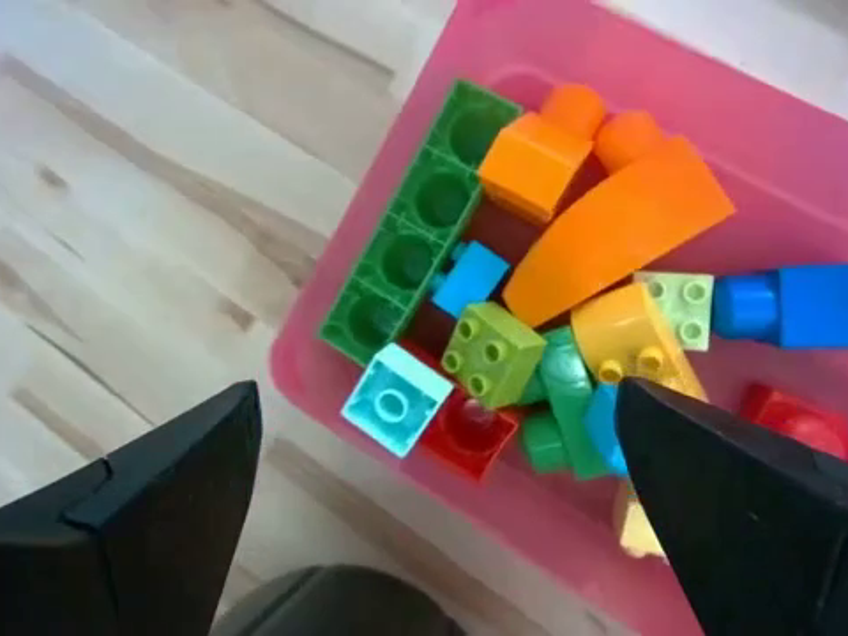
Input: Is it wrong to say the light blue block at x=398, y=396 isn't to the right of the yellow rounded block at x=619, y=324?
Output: No.
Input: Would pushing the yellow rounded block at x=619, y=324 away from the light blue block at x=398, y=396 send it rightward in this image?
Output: Yes.
